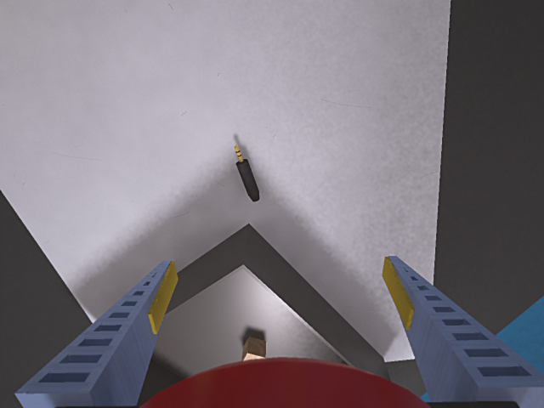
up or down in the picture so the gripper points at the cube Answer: Should be down.
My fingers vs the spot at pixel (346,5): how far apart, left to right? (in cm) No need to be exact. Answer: Roughly 4 centimetres right.
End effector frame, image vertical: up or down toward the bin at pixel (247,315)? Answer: Camera frame says down.
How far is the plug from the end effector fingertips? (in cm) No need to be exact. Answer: 12 centimetres, roughly.
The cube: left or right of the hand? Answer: My answer: left.
